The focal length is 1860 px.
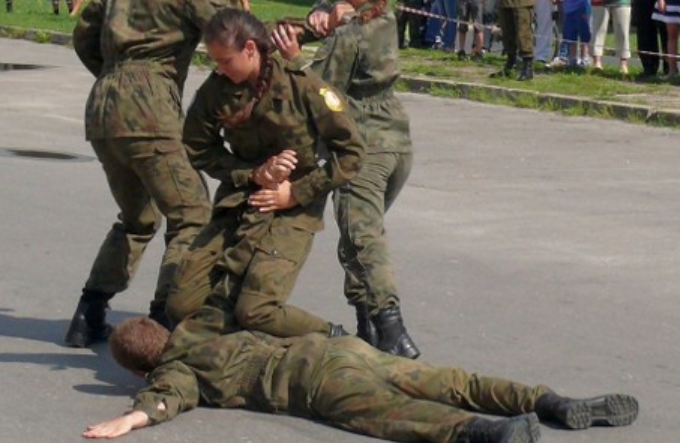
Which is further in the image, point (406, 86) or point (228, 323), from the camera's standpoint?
point (406, 86)

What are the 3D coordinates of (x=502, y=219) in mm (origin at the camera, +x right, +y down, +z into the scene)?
(1047, -10, 12001)

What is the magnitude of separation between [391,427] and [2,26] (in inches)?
935

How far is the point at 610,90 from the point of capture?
19631 millimetres

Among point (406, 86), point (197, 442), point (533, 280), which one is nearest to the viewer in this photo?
point (197, 442)

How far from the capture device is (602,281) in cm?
998

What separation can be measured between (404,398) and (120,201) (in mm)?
1974

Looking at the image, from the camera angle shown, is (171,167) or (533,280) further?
(533,280)

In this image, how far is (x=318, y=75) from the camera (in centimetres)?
788

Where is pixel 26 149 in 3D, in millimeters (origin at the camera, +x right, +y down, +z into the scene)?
(-2543, -584, 15083)

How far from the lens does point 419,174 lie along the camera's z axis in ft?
47.0

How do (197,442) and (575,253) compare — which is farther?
(575,253)

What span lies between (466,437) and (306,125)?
1409 millimetres

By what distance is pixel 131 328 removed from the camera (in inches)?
278

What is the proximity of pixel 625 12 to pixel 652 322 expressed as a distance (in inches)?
490

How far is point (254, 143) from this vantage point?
7.12 metres

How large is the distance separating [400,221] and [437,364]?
4.06 m

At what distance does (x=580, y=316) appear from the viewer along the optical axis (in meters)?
9.06

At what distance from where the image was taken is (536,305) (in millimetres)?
9274

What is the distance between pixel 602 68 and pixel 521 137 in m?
5.26

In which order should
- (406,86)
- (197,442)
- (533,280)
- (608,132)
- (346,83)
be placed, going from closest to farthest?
1. (197,442)
2. (346,83)
3. (533,280)
4. (608,132)
5. (406,86)

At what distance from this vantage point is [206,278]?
281 inches

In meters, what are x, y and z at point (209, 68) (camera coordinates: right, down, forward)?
(-1.62, -1.89, 22.99)
